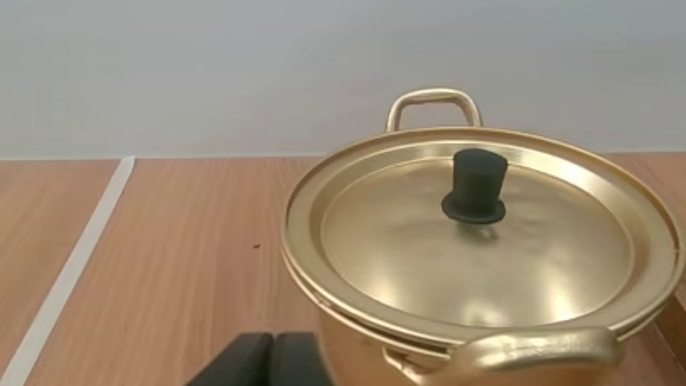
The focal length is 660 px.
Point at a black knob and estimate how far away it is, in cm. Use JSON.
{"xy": [472, 203], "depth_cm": 27.9}
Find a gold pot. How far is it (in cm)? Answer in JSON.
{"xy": [481, 267], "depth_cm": 25.8}
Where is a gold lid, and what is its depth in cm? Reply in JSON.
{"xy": [585, 250], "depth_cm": 27.0}
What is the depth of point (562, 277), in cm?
25.5
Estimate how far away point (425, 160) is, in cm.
34.1
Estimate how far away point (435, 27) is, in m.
0.448
